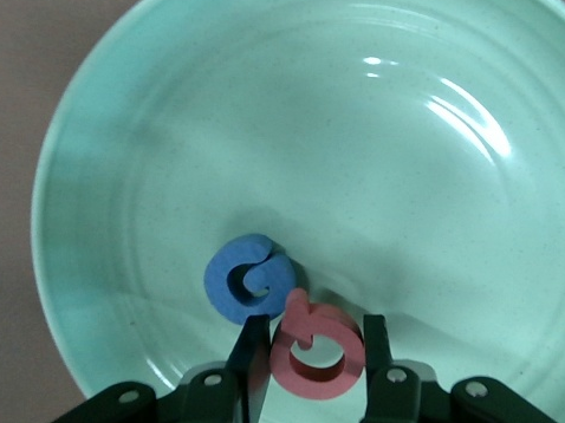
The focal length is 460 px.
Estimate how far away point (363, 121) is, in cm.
15.0
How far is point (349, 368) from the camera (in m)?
0.146
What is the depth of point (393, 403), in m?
0.104
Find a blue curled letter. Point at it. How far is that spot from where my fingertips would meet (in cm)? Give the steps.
Where the fingertips would meet: pixel (315, 339), depth: about 16.4 cm
Blue curled letter: pixel (247, 280), depth: about 15.7 cm
Forward = object depth - fingertip depth = 15.7 - 16.4 = -0.7 cm
Right of the fingertips: about -2.3 cm
Down from the fingertips: about -2.3 cm
Distance = sqrt(forward^2 + right^2 + down^2) = sqrt((-0.7)^2 + (-2.3)^2 + (-2.3)^2) = 3.3 cm
